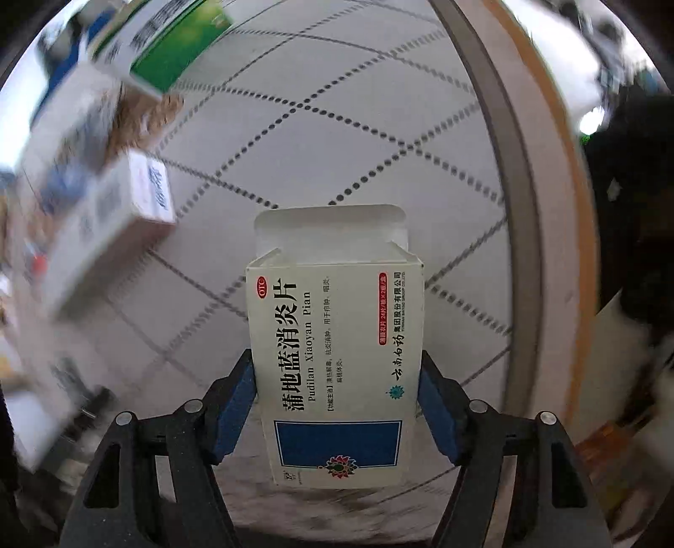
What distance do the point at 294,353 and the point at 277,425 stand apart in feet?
0.118

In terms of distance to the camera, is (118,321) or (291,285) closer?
(291,285)

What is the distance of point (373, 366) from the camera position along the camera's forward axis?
100 millimetres

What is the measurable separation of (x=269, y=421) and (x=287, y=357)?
0.033 m

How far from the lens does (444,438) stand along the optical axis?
0.069 metres

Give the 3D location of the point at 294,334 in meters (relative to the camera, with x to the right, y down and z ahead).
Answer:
(-0.016, 0.019, 0.101)

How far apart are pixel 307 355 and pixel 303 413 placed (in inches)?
1.08

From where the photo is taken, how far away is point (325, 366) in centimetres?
10.2

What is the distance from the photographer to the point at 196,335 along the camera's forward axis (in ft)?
0.474

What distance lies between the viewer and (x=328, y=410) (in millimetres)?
104

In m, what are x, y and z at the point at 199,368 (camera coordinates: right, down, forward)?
(-0.087, 0.052, 0.145)

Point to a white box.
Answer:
(109, 223)

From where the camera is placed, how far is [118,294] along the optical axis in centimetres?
15.0

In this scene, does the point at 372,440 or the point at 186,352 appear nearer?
the point at 372,440

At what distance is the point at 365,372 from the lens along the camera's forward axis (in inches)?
3.96

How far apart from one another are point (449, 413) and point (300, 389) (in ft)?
0.200

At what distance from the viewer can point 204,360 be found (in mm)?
145
